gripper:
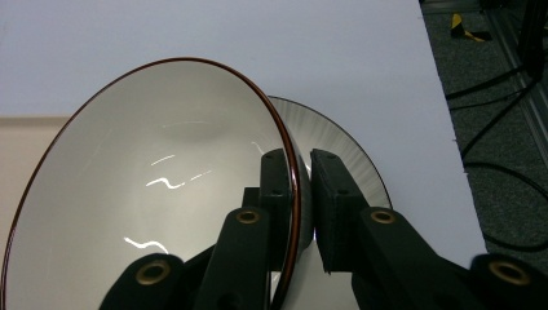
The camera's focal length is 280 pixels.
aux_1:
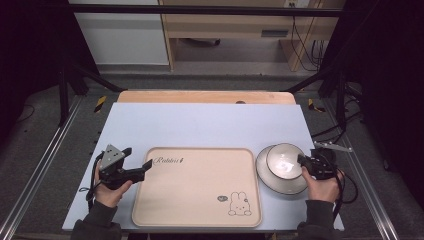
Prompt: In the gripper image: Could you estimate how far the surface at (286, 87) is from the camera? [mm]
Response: Close to 225 millimeters.

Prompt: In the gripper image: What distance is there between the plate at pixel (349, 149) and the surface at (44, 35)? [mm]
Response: 348 millimeters

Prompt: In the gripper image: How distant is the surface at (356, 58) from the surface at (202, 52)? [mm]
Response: I get 137 millimeters.

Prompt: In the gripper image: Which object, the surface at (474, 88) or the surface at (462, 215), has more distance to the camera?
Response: The surface at (474, 88) is the more distant one.

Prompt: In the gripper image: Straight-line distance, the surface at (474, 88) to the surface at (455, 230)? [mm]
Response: approx 1149 millimeters

